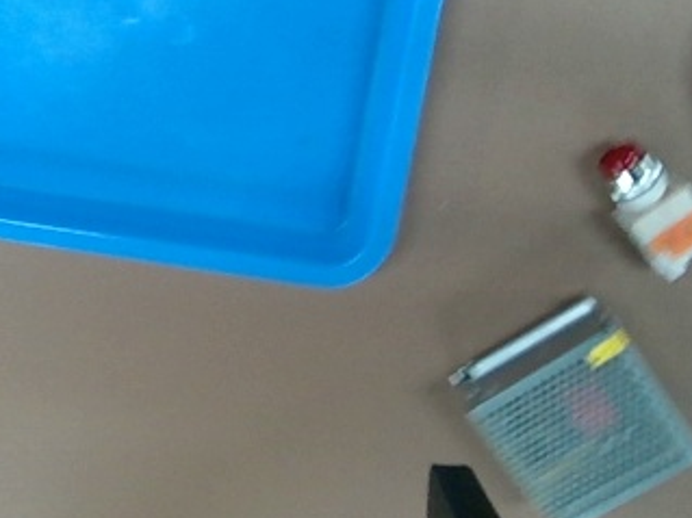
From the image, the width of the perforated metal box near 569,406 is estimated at 10 centimetres.
